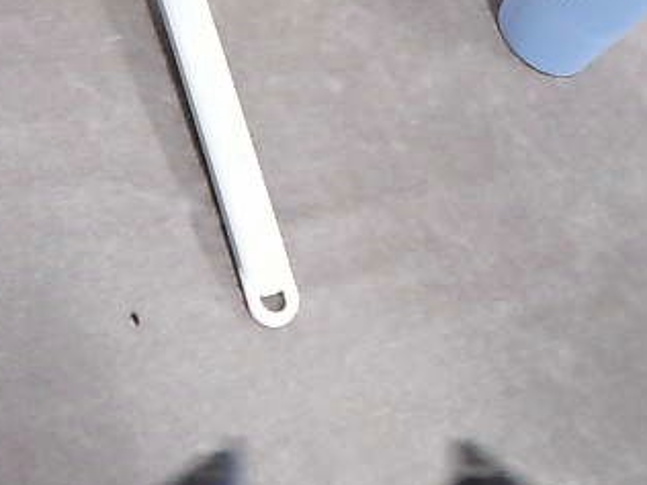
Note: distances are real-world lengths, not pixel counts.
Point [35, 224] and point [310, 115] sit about 133 mm from each other.
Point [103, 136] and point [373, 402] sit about 147 mm from each other.
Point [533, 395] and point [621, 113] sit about 191 mm from each other.
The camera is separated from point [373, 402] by 352 mm.
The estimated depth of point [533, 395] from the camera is 381 mm.
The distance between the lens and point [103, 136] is 366 mm.
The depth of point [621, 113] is 498 mm.
